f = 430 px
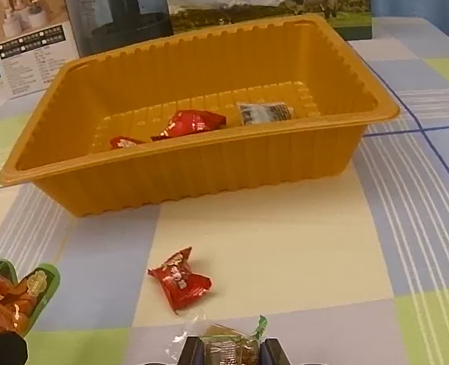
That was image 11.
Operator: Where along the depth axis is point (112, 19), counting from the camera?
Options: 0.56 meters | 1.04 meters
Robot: 0.56 meters
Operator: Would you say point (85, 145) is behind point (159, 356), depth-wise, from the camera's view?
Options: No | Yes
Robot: Yes
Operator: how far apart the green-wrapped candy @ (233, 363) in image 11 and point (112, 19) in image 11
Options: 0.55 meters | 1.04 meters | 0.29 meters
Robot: 0.55 meters
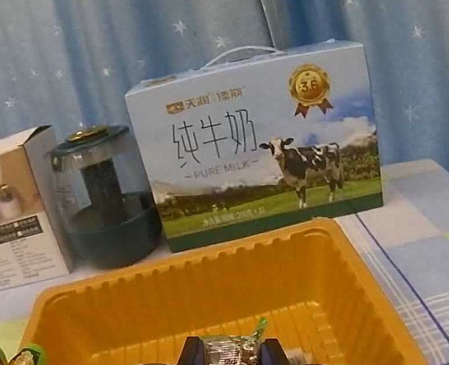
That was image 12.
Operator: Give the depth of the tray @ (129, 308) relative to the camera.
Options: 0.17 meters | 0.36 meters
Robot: 0.36 meters
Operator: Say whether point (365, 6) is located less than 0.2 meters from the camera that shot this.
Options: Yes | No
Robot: No
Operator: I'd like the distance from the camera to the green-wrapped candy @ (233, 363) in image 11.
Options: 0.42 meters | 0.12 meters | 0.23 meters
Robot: 0.12 meters
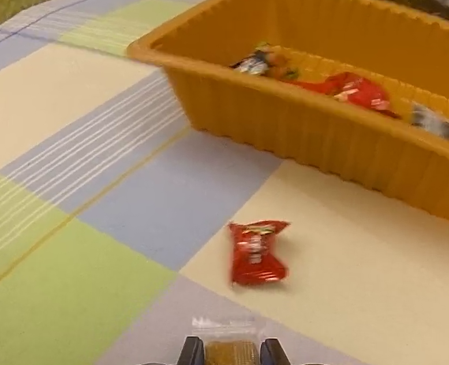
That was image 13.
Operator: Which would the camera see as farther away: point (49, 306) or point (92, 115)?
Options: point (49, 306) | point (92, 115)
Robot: point (92, 115)
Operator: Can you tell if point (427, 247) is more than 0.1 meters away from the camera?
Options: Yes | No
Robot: Yes
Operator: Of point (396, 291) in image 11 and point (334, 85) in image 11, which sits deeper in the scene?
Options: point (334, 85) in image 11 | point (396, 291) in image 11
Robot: point (334, 85) in image 11
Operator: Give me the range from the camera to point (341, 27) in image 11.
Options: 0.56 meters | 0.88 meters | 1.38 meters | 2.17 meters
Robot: 0.56 meters
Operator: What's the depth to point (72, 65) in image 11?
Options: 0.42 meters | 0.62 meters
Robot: 0.42 meters
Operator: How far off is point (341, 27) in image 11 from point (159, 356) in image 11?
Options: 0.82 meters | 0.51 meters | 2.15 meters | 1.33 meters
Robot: 0.51 meters
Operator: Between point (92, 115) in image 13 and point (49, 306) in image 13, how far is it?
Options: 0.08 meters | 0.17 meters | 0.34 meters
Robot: 0.17 meters
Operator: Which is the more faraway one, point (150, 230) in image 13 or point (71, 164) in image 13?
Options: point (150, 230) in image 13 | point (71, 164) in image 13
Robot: point (71, 164) in image 13
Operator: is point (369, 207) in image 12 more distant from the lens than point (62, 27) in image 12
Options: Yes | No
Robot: No
